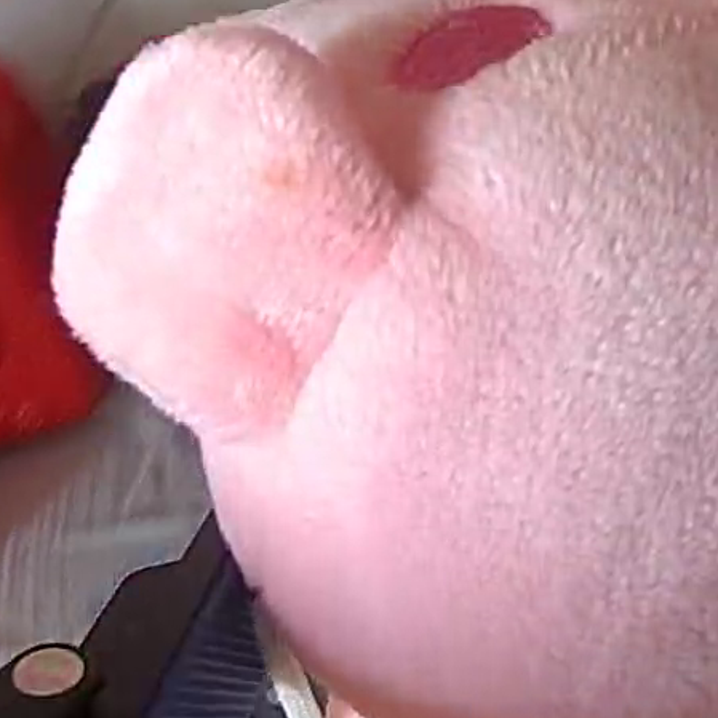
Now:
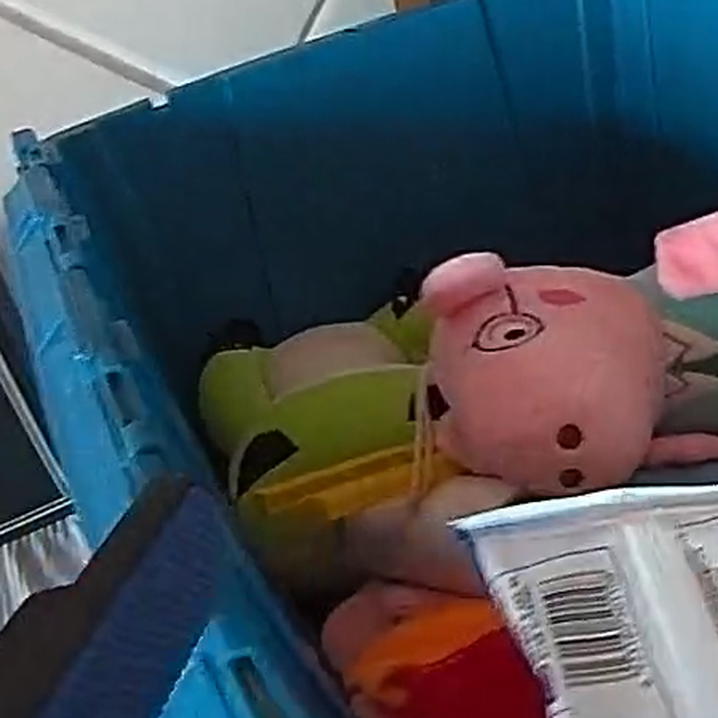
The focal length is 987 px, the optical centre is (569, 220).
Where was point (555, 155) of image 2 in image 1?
out of view
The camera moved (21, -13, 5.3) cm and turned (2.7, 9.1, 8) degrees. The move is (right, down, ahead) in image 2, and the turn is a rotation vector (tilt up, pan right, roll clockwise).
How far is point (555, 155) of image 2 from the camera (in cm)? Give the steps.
In image 1: out of view, so can't triangulate
Depth by eye ≈ 63.2 cm
